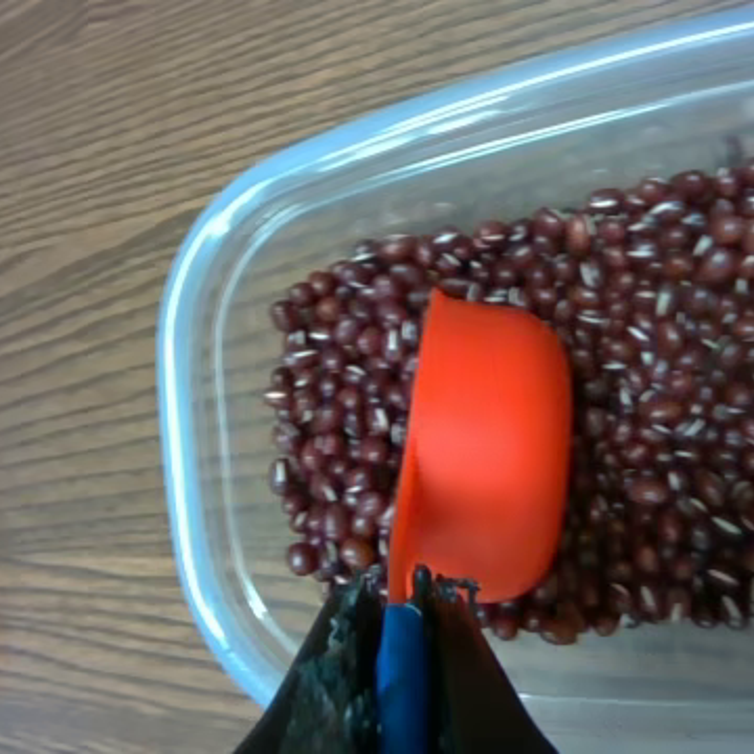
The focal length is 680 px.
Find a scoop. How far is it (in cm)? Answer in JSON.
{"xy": [480, 493], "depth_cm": 12.3}
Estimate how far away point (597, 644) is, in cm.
17.8
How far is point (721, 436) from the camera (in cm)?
13.8
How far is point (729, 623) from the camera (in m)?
0.129
